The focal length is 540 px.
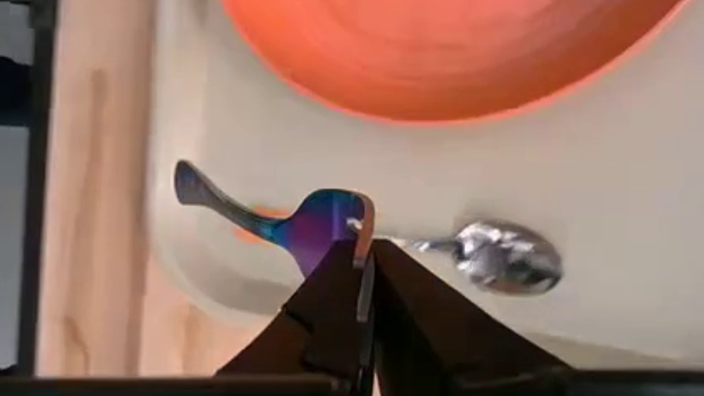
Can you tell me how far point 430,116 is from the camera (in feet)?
0.81

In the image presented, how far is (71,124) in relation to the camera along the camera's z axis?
13.96 inches

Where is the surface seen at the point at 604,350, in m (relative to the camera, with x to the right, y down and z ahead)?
(0.114, 0.069, 0.258)

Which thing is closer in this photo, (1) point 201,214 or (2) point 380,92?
(2) point 380,92

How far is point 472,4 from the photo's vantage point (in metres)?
0.26

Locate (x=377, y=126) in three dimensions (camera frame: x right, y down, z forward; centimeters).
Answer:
(1.3, -3.8, 28.5)

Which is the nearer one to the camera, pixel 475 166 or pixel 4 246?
pixel 475 166

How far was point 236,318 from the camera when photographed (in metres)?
0.32

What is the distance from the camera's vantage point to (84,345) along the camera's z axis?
0.36 metres

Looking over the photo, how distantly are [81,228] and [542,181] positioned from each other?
11.47 inches

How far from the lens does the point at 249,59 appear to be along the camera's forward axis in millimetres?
306

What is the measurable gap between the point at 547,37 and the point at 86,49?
28.6cm

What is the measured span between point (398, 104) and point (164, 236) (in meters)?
0.17

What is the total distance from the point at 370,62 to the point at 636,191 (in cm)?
13.6

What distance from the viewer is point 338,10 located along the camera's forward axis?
276 millimetres

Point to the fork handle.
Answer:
[251, 219]

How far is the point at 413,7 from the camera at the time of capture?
0.874ft

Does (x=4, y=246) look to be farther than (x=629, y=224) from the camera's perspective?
Yes
